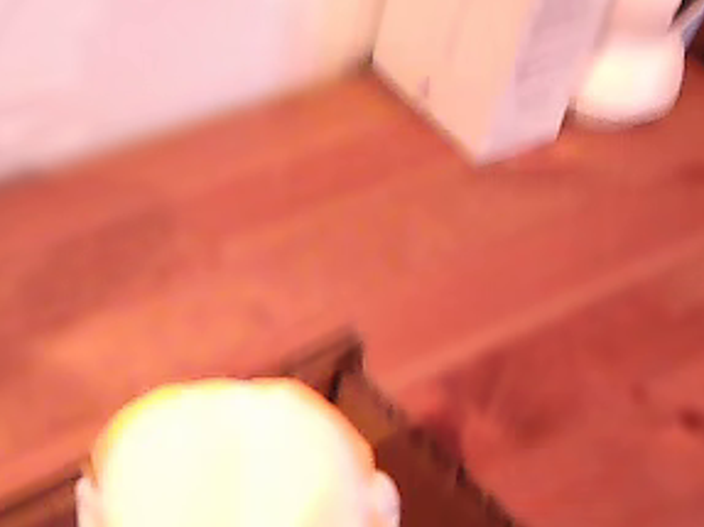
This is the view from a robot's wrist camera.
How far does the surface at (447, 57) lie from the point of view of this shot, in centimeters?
Approximately 55.1 cm
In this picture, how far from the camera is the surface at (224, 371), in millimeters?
Approximately 434 mm
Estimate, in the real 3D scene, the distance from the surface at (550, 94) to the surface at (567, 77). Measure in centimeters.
Approximately 1.1 cm
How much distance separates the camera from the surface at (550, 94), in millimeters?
Approximately 551 mm
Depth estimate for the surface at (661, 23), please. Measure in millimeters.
Approximately 555 mm
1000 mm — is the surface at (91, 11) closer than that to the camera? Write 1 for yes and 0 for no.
1
